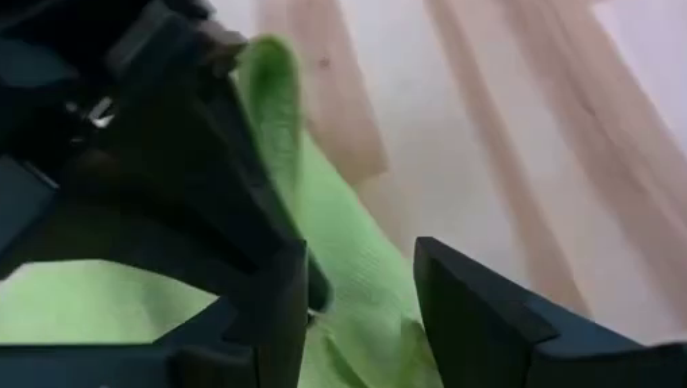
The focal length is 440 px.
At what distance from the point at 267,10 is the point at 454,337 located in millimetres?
182

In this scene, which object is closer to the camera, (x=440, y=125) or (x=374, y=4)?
(x=440, y=125)

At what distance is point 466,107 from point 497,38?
0.103 ft

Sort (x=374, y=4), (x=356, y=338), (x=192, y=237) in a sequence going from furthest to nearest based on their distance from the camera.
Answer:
(x=374, y=4) → (x=356, y=338) → (x=192, y=237)

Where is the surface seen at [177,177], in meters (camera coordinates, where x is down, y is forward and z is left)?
(-0.004, 0.099, 0.038)

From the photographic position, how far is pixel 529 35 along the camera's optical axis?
166 millimetres

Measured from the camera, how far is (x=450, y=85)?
0.169 m

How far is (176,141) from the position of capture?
9.3 cm

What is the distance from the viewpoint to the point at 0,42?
0.077 meters

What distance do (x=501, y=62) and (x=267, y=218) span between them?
111mm

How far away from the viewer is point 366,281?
141 mm

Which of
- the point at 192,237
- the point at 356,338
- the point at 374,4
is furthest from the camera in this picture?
the point at 374,4

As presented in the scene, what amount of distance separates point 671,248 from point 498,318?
96 mm

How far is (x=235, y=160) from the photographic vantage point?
10.6cm

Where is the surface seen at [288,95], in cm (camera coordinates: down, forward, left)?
(-3.9, 16.9, 2.2)

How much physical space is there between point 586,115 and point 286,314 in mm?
128

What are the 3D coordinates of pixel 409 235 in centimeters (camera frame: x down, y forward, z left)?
(1.5, 15.4, -2.3)

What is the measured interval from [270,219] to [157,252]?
29mm

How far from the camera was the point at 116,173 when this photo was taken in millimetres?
99

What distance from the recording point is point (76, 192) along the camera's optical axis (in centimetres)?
9.0

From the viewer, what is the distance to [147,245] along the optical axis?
0.344 ft

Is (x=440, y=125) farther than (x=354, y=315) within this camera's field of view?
Yes

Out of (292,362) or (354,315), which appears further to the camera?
(354,315)
